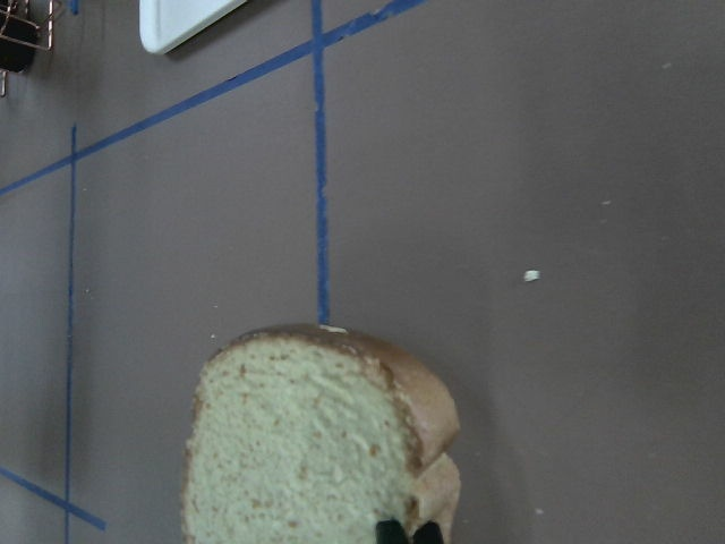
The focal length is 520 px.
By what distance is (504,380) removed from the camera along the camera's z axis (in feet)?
0.89

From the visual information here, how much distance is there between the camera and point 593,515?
0.24 meters

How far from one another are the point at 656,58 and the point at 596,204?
0.224 feet

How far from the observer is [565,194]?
0.835 ft

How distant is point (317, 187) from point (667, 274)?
220mm

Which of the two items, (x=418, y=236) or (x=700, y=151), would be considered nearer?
(x=700, y=151)

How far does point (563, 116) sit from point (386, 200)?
0.11 metres

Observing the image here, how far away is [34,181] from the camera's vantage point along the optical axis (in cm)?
70.0

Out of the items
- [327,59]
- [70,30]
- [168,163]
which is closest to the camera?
[327,59]

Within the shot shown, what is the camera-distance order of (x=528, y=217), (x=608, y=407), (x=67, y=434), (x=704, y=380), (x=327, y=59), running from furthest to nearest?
(x=67, y=434) > (x=327, y=59) > (x=528, y=217) > (x=608, y=407) > (x=704, y=380)

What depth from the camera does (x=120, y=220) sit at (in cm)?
54.0

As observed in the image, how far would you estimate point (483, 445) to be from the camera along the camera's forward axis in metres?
0.28

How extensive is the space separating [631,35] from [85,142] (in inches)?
22.66

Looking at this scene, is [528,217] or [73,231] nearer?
[528,217]

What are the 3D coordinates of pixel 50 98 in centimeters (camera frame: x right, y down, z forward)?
(-40.7, -22.3, 67.7)

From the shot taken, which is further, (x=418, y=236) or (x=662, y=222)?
(x=418, y=236)

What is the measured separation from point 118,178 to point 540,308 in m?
0.46

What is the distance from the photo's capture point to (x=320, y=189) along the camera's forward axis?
0.36 m

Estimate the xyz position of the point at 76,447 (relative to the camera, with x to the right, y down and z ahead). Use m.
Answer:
(-0.321, 0.198, 0.584)

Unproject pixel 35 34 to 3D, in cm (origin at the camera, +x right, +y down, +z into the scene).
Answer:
(-44.8, -32.2, 71.1)

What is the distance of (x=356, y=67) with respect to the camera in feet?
1.13

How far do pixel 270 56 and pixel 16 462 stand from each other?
649 millimetres

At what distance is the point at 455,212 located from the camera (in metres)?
0.29
